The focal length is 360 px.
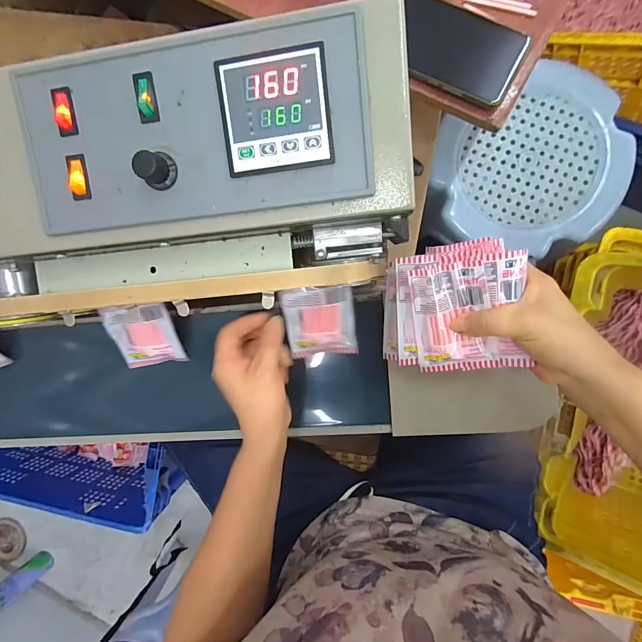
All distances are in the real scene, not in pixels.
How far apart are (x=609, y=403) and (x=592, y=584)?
0.524m

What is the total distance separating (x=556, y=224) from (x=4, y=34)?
0.959 meters

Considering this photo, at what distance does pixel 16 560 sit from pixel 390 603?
1540mm

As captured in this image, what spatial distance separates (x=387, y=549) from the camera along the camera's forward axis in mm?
304

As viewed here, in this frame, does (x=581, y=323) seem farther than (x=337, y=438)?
No

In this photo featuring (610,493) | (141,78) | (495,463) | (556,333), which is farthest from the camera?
(610,493)

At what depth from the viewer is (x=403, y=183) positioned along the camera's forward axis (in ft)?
0.777

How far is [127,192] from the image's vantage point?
10.13 inches

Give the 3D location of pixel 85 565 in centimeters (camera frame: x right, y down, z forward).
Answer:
(-78.9, 82.2, 120.2)

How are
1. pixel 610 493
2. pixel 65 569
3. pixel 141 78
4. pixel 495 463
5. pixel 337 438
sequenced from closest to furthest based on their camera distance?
1. pixel 141 78
2. pixel 495 463
3. pixel 337 438
4. pixel 610 493
5. pixel 65 569

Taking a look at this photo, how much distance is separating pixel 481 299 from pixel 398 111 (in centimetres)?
15.4

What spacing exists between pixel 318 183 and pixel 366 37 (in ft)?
0.298

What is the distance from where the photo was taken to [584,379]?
0.872 ft

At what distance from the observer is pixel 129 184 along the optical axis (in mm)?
256

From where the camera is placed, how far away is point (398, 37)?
0.224 m

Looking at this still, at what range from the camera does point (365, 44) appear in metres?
0.222

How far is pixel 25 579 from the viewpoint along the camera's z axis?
1.124 metres

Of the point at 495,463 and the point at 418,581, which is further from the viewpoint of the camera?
the point at 495,463

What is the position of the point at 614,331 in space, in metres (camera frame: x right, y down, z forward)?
(0.497, 0.017, 0.607)

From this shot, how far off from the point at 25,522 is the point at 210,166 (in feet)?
5.082

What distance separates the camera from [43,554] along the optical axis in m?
1.176

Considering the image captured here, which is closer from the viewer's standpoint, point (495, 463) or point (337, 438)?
point (495, 463)

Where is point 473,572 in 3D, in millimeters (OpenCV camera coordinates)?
(106, 176, 250)
